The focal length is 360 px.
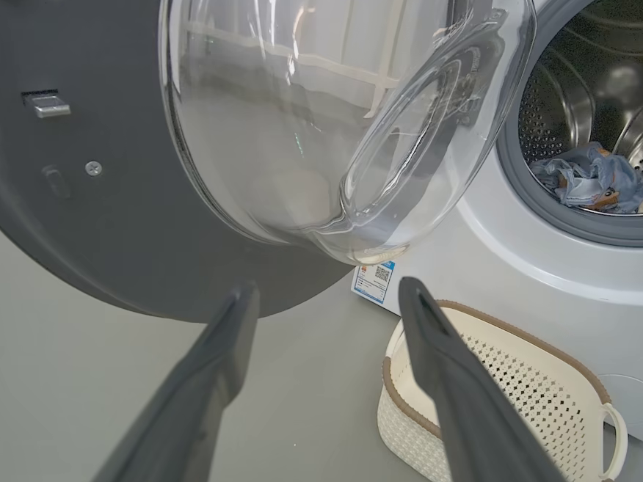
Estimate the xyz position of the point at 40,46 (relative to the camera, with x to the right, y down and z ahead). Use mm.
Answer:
(-105, -73, 130)

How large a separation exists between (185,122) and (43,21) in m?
0.07

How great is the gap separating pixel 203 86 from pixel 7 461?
21.01 inches

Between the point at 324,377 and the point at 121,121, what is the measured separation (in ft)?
1.67

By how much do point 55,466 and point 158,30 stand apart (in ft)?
1.71

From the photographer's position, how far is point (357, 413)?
1.767 ft

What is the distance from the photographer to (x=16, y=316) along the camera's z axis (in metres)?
0.59

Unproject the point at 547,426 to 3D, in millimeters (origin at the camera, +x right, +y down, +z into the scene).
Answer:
(346, 285, 528)

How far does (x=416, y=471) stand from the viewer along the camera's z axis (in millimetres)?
480

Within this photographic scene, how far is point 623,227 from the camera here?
0.43 metres

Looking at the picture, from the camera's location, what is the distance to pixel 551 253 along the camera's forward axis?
493 millimetres

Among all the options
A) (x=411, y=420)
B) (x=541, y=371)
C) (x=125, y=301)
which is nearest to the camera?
(x=125, y=301)

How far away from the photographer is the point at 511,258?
518 millimetres

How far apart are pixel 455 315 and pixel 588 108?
1.613 ft

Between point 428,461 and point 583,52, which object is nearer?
point 428,461

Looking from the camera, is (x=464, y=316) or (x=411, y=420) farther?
(x=464, y=316)

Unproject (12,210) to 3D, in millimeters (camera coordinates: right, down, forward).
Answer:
(-133, -13, 154)

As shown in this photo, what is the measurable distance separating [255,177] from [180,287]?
8.8 cm

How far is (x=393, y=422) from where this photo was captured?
45.6 cm

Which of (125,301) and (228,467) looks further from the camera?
(228,467)

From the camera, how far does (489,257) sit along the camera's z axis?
0.53 meters

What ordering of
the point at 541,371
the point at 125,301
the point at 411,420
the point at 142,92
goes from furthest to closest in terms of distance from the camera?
1. the point at 541,371
2. the point at 411,420
3. the point at 125,301
4. the point at 142,92

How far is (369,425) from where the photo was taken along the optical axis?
52.7 cm
